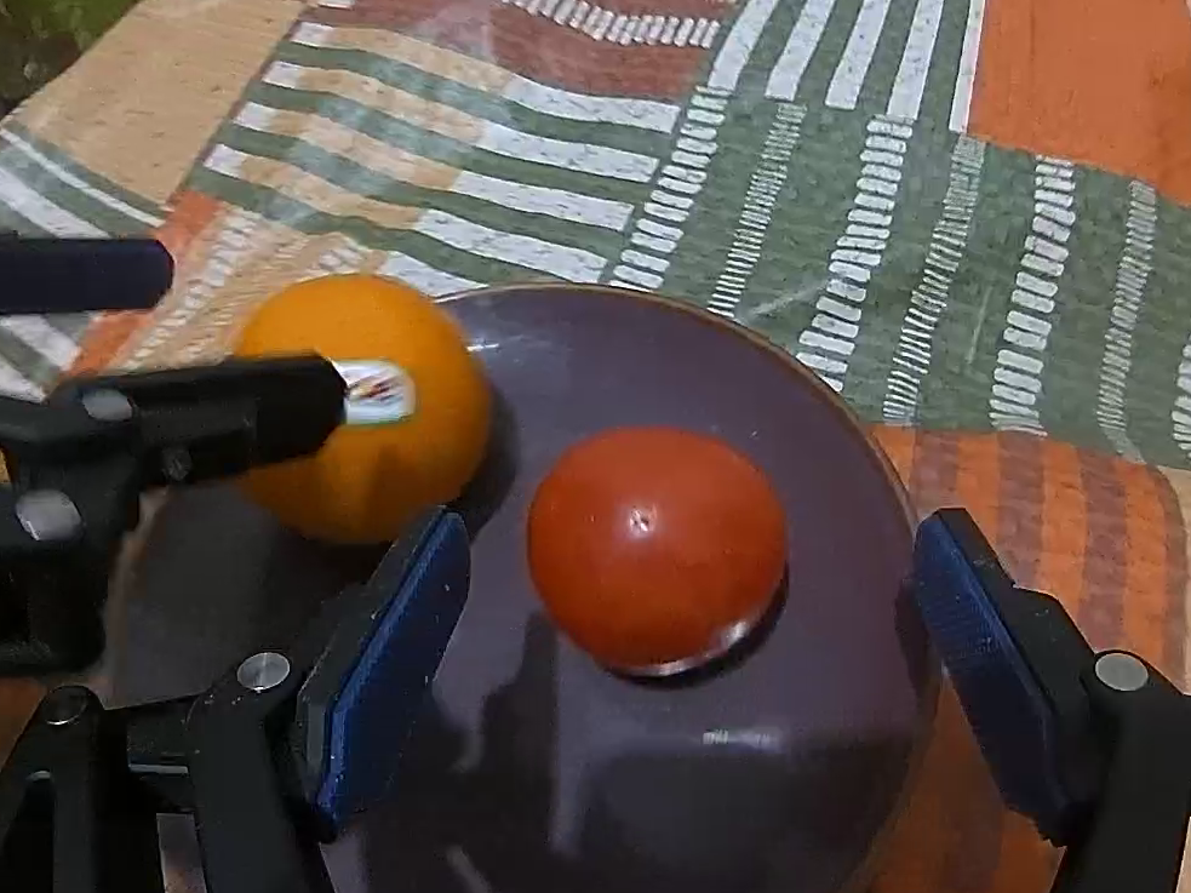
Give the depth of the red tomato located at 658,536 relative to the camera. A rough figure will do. 132 millimeters
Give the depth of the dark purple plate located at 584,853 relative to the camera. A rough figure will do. 121 millimeters
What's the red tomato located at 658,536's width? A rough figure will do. 50 millimeters
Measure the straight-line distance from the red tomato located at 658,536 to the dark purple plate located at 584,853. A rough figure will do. 68 millimeters
